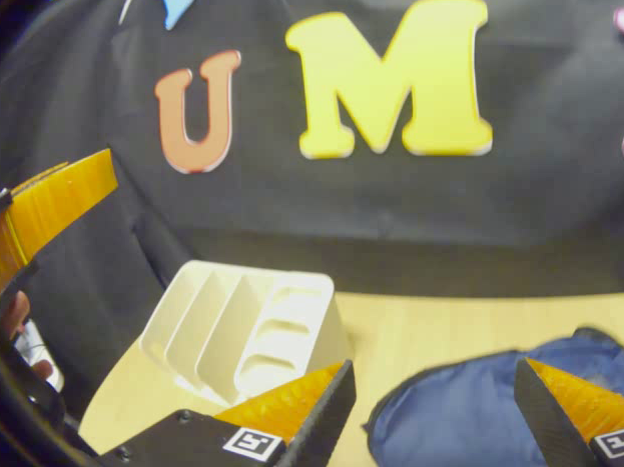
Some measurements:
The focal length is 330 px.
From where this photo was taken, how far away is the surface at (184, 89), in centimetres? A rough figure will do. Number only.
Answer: 72
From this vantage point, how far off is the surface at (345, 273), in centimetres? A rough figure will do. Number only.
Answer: 72
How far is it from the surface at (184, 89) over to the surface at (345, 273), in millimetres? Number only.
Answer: 656
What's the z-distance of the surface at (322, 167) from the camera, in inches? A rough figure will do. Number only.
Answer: 25
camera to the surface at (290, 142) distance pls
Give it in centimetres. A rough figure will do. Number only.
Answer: 64
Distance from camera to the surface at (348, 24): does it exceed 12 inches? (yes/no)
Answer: Yes.
